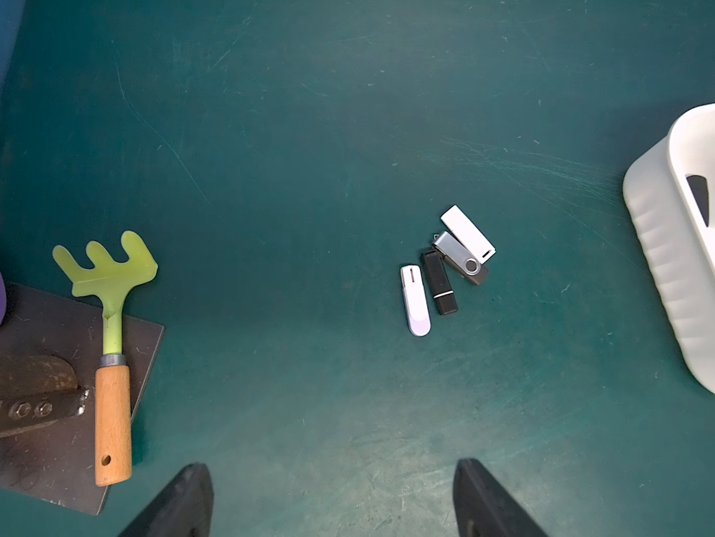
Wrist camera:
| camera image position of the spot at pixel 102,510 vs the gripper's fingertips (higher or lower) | Lower. |
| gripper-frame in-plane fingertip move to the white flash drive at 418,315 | Right: 71 millimetres, down: 90 millimetres. |
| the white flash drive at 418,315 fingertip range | 216 millimetres. |
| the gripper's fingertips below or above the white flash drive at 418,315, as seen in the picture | Below. |
